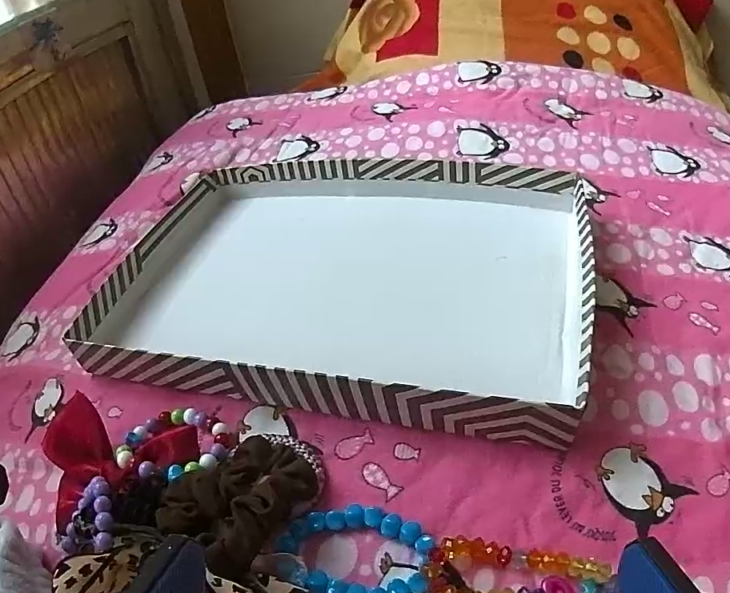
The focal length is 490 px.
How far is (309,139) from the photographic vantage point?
1.740 feet

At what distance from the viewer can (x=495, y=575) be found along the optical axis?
179 millimetres

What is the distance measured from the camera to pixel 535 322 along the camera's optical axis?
28.5 cm

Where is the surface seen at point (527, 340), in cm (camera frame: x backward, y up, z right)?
(-27.5, -2.4, 9.4)

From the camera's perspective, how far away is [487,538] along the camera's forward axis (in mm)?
193

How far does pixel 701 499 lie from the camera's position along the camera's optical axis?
18.3 cm

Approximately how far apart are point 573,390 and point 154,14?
864 mm

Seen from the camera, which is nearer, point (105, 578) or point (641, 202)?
point (105, 578)

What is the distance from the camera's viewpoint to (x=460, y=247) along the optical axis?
34.9 centimetres

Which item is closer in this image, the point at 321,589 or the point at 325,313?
the point at 321,589

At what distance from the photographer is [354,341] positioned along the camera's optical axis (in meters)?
0.296

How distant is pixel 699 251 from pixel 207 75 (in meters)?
0.845

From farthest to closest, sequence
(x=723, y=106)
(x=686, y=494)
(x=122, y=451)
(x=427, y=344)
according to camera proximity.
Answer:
(x=723, y=106), (x=427, y=344), (x=122, y=451), (x=686, y=494)

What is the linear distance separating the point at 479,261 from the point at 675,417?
6.56 inches

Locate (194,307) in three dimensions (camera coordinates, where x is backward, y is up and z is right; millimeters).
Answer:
(-349, -5, -125)

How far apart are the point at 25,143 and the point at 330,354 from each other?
0.540 metres

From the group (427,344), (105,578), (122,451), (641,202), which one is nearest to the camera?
(105,578)

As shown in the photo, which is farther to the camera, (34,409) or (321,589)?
(34,409)

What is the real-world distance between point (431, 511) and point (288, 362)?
127 mm

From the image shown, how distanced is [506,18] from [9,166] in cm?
65.6

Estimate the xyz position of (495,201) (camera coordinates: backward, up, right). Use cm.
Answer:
(-38.5, 8.0, 10.3)

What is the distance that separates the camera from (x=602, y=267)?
319mm

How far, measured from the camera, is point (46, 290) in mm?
414
